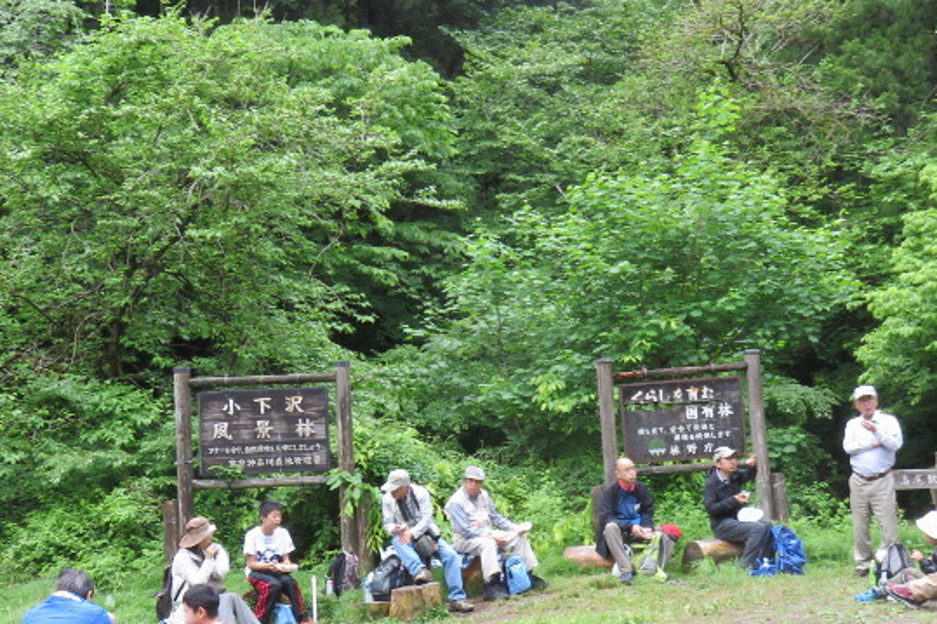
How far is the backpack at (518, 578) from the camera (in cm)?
1094.5
